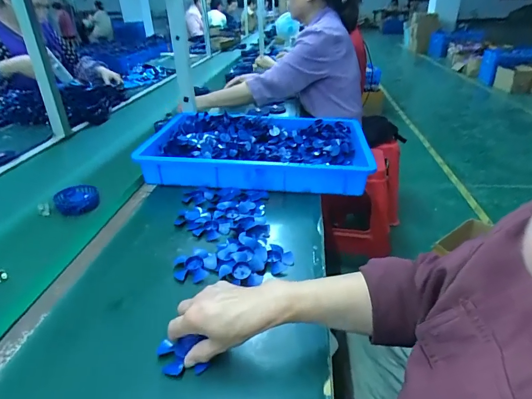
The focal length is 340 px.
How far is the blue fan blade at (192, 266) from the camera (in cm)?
57.9
